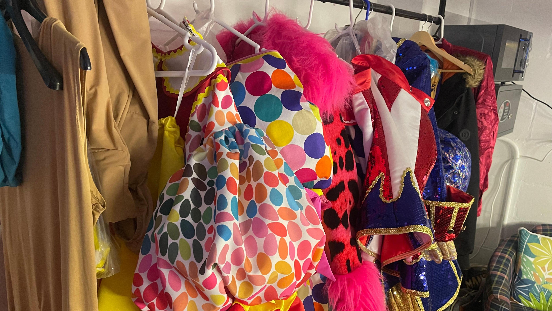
**Question:** Where along the depth axis is the wooden hanger near (438, 51), counting from the camera? Give it in m.
**Answer:** 2.1 m

**Question:** Can you tell how far the red leopard print fabric near (340, 199) is from the camera? Give it in m.
**Answer:** 1.4 m

**Question:** How far into the scene is the surface at (446, 61), counting from the camera? Give it in m.
**Answer:** 2.1 m

**Question:** What's the distance from my viewpoint to the black garment near (466, 130)? Give it in m.
**Answer:** 2.1 m

**Question:** If you measured straight from the red leopard print fabric near (340, 199) to the wooden hanger near (438, 51) with a ruler, what would you get? Give it in m.
**Answer:** 1.1 m

